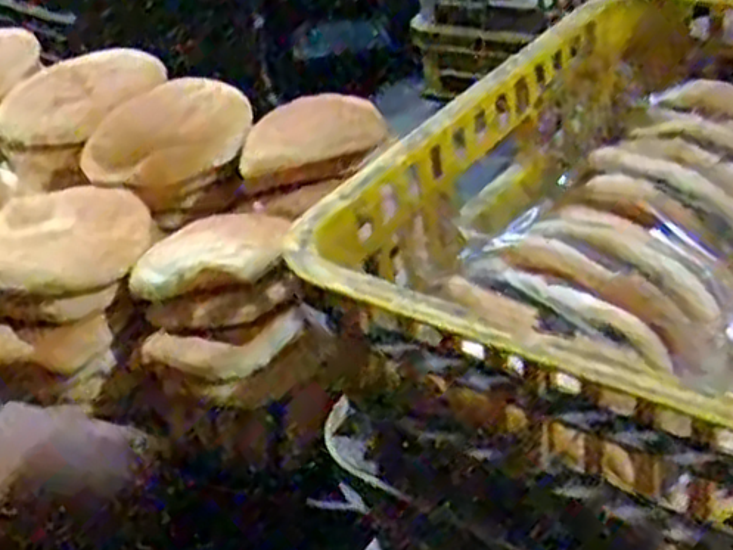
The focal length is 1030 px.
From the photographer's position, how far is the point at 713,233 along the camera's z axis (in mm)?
640

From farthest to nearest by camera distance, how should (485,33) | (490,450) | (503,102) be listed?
(485,33)
(503,102)
(490,450)

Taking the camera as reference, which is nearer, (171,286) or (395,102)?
(171,286)

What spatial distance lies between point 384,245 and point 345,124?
1.265 ft

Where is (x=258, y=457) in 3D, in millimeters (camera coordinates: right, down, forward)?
(-88, 150, 853)

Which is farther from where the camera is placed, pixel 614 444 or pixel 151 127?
pixel 151 127

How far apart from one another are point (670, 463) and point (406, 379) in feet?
0.451

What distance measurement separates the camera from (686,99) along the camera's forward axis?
2.370 ft

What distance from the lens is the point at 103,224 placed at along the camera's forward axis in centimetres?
92.3

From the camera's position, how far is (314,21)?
2.128 metres

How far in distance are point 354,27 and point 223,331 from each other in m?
1.373

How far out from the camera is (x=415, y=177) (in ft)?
1.976

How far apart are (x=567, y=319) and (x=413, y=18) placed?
149.3cm

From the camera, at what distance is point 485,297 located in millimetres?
557

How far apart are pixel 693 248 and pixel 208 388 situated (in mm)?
411

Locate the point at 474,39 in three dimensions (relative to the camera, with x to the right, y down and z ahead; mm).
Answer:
(198, -433, 1896)

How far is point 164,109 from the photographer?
94.0 centimetres

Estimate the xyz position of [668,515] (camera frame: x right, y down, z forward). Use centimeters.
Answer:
(13.5, 10.7, 45.6)

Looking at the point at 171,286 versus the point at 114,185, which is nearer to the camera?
the point at 171,286

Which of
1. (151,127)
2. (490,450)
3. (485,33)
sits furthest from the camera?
(485,33)

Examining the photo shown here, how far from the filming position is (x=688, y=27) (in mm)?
792

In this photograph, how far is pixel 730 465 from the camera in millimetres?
412
